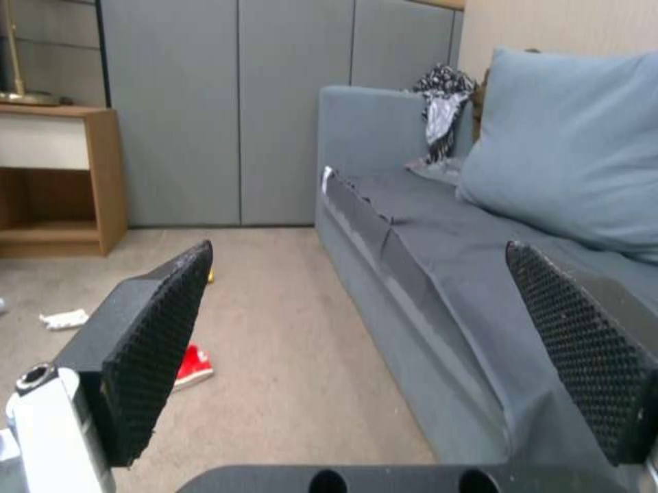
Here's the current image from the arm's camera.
depth at the spot at pixel (467,37) = 166.0 centimeters
camera depth of the spot at pixel (297,398) = 76.2 centimeters
depth of the spot at pixel (18,312) = 94.5 centimeters
est. distance the spot at pixel (253,100) to the spot at pixel (467,37) = 107.3 centimeters
dist the spot at pixel (129,260) to the spot at pixel (248,400) = 82.8 centimeters
